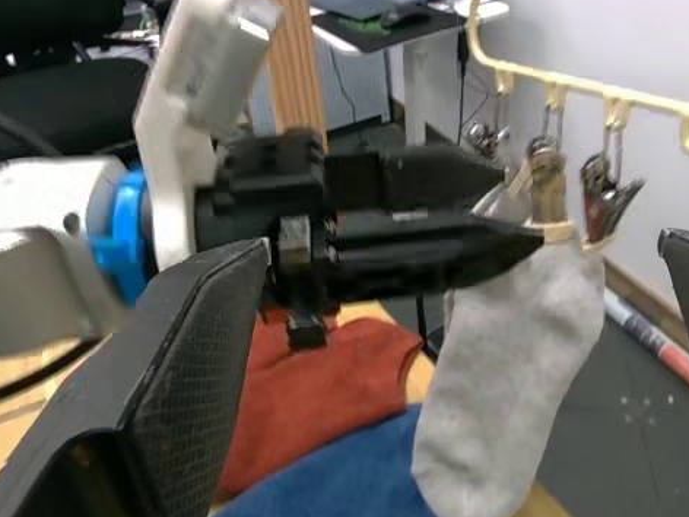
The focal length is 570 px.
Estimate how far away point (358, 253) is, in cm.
18.9
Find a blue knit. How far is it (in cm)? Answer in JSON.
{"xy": [349, 492], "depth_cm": 35.7}
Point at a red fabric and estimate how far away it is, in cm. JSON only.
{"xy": [304, 400], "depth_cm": 40.9}
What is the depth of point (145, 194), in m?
0.19
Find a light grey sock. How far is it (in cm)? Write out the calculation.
Location: (463, 440)
Opposite edges: (441, 351), (558, 404)
Size in pixels = √((558 − 441)² + (404 − 351)²) = 128 px
Real size ≈ 6.8 cm
Depth = focal length × real size ÷ size in pixels = 570 × 6.8 ÷ 128 = 30.3 cm
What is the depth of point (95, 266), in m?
0.18
